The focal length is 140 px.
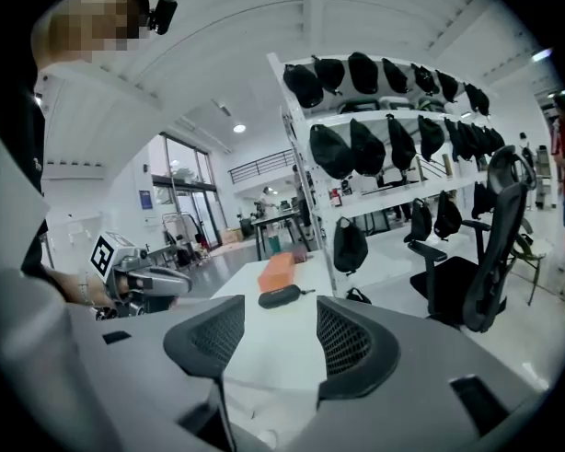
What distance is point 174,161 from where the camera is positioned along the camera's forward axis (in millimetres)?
3505

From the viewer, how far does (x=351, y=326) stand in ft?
0.21

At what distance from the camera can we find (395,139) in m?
0.47

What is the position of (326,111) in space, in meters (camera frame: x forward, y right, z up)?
(1.047, 0.406, 1.063)

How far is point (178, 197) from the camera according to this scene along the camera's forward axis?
11.507ft

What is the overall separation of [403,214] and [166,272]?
3313 mm

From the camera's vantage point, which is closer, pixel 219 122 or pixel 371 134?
pixel 371 134

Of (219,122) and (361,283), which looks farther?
(219,122)

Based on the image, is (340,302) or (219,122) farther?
(219,122)

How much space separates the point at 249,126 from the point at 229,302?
6158mm

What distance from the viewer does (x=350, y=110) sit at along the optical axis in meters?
0.67

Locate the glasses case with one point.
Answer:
(280,296)

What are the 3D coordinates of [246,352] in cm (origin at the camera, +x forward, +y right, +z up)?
(30.0, -10.1, -35.0)

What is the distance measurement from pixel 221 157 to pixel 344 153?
654.4 centimetres

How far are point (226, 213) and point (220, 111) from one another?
391.3 centimetres

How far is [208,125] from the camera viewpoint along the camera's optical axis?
395.2 centimetres

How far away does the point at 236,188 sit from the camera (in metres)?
5.86

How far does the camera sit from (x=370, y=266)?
712mm
